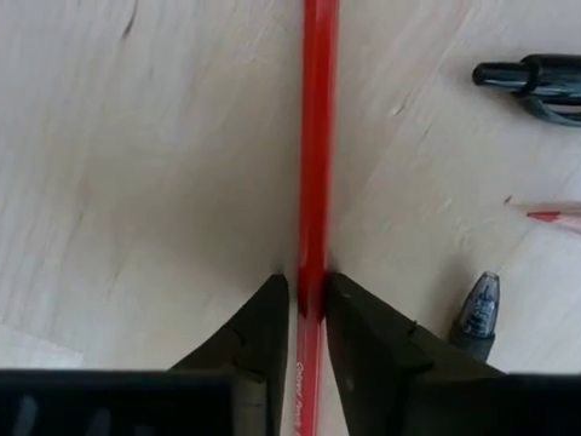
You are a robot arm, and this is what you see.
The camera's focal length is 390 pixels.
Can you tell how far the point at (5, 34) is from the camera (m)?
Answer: Roughly 0.070 metres
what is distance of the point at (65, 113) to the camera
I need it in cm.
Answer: Roughly 7.3 centimetres
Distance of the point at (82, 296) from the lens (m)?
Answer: Roughly 0.089 metres
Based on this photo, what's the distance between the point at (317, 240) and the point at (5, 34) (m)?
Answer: Roughly 0.073 metres
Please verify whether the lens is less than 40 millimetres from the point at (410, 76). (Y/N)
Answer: N
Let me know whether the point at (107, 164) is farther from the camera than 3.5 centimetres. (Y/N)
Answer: Y
